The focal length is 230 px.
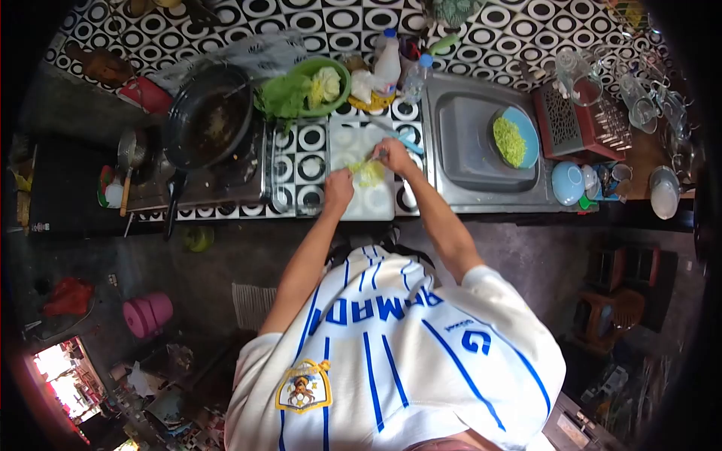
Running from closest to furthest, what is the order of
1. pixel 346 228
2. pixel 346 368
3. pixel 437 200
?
pixel 346 368, pixel 437 200, pixel 346 228

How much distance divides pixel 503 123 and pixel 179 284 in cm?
231.7

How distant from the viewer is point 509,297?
0.878ft

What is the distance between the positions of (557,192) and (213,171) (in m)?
1.287

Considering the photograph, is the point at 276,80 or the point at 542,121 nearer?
the point at 276,80

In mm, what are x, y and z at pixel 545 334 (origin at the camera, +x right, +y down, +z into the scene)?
(219, 137, 180)

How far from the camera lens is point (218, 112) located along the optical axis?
53.0cm

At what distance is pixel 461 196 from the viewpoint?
2.290ft

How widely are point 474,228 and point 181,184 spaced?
1.689 m

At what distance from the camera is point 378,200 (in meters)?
0.693

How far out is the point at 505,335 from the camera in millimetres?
201

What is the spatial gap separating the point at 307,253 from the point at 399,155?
33.8cm

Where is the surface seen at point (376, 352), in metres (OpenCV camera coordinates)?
(0.020, 0.157, 0.238)

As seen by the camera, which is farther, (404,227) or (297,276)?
(404,227)

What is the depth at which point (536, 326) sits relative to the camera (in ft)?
0.633

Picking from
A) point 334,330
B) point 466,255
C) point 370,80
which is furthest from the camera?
point 370,80

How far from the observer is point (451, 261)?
0.397m

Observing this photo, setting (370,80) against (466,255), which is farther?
(370,80)

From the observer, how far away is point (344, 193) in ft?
1.915

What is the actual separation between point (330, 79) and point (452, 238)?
22.05 inches

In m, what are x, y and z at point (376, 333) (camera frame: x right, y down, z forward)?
(0.022, 0.150, 0.276)

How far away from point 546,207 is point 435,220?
26.07 inches

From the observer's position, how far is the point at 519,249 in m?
1.591
